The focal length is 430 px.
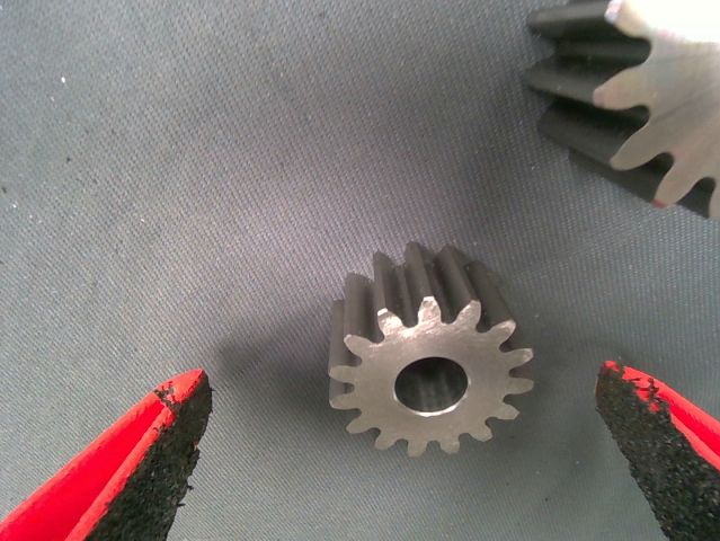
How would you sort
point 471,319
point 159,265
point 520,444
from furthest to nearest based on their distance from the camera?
point 520,444 → point 159,265 → point 471,319

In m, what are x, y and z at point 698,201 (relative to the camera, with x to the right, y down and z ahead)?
(0.054, -0.011, 0.067)

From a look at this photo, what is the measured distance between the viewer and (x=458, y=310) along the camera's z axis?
0.263 feet

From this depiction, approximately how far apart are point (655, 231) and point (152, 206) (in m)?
0.114

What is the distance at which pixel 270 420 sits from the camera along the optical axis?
12.3 centimetres

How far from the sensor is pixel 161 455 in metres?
0.076

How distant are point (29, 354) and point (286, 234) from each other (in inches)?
2.99

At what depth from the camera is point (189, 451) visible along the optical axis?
87 mm

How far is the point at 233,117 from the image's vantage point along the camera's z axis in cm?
8.6

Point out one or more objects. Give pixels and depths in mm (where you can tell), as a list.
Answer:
- smaller gear (428, 361)
- larger gear (631, 91): 57 mm

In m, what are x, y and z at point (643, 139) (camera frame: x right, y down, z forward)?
(0.040, -0.019, 0.060)

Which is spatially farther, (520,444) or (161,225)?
(520,444)

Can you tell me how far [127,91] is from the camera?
8.3 centimetres

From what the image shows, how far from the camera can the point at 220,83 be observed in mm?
83

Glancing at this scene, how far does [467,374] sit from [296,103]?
63 millimetres

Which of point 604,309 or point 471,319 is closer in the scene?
point 471,319

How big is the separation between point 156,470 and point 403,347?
0.157ft

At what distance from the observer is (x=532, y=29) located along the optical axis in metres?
0.078
